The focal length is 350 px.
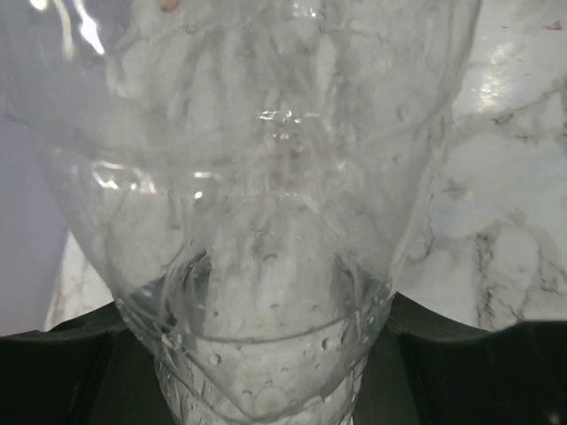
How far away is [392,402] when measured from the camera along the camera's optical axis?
0.07 metres

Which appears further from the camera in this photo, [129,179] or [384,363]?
[129,179]

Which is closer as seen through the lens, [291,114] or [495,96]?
[495,96]

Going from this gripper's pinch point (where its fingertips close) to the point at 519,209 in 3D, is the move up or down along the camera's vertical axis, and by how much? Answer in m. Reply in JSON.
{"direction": "up", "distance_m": 0.024}

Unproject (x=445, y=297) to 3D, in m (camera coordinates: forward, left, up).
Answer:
(0.256, -0.118, -0.060)

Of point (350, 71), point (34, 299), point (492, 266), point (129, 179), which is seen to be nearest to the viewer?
point (492, 266)

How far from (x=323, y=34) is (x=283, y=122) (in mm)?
97

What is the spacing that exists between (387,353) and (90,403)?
0.06 metres

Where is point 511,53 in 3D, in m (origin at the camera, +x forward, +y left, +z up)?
(0.254, -0.167, 0.121)

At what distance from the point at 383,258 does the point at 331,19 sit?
24.7cm

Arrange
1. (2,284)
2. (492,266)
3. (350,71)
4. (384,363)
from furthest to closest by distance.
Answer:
(2,284), (350,71), (492,266), (384,363)

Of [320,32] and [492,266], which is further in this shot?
[320,32]

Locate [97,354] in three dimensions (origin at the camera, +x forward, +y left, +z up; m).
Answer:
(0.061, 0.034, -0.025)

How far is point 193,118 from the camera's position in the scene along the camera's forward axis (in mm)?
388

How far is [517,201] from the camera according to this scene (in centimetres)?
23.9

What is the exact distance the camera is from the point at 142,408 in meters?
0.08

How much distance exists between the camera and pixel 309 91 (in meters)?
0.36

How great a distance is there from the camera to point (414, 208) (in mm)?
281

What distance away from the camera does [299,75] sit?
0.36 m

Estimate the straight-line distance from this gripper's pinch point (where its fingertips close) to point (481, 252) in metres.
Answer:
0.18

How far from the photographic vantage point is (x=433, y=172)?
274mm

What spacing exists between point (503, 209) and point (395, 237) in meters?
0.08

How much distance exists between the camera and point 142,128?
395 millimetres

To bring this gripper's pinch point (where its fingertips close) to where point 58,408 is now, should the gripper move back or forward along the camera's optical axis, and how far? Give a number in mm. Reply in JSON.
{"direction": "back", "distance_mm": 93}

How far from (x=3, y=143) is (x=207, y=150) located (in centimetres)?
33.8

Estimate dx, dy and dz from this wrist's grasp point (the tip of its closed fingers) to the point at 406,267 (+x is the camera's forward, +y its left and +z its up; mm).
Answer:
(126, -102, -22)

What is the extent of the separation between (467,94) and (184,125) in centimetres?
28.2
